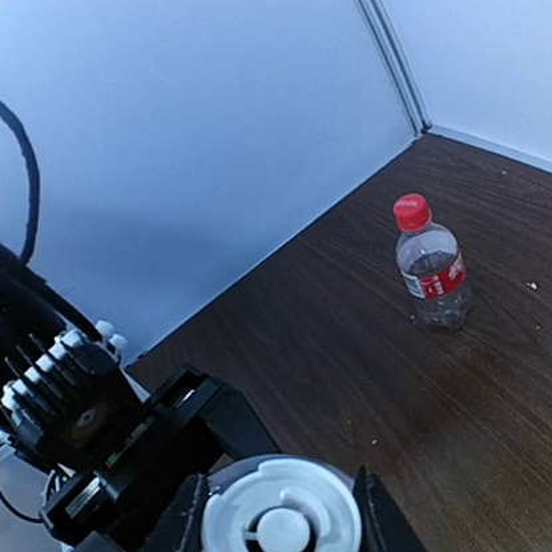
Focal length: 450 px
The camera's distance to the white cap at <285, 520> comes out to 0.075 m.
To be in line with the red label, the fingertips should slide 0.156 m right.
The side of the gripper that the red-capped bottle is on is the right.
To bring the tool in line with the red cap at <413, 210>, nudge it right.
Judging by eye, the red label is 0.401 m from the camera.
